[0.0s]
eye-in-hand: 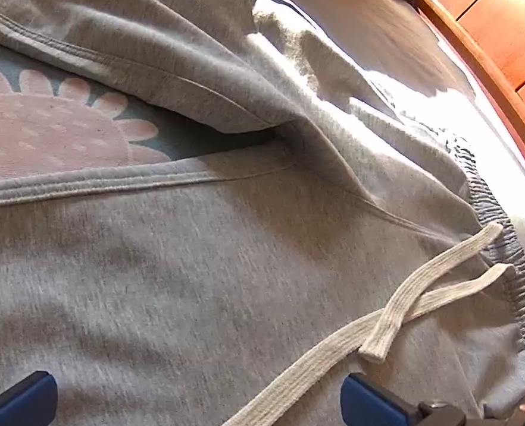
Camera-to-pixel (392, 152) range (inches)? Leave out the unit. 15.2
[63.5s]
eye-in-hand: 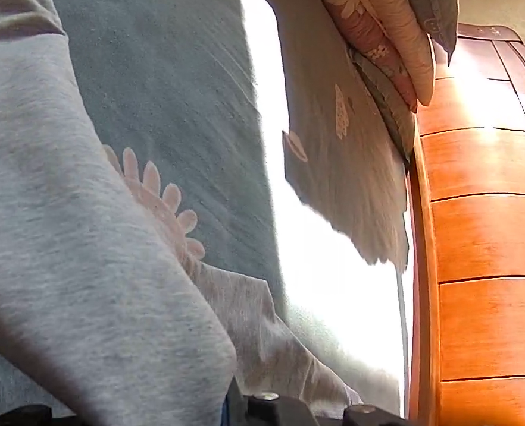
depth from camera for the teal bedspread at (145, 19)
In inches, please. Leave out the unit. 14.6
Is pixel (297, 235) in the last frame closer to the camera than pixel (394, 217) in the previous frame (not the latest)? No
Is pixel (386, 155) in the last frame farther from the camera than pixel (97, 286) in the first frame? Yes
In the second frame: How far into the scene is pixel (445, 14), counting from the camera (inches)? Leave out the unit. 39.8
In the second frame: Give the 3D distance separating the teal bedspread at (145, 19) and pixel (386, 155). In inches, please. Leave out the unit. 34.0
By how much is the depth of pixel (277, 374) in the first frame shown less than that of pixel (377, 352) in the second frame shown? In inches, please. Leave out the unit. 22.0
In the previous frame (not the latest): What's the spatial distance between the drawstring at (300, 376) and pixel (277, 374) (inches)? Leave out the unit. 0.5
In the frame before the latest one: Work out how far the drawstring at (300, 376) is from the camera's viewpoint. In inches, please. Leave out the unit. 8.2
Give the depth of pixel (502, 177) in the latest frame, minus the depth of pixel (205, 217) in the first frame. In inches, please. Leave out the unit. 38.3
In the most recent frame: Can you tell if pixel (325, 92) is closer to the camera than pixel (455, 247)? Yes
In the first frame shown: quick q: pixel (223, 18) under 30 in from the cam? Yes
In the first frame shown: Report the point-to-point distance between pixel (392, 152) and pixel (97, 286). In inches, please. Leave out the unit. 11.5
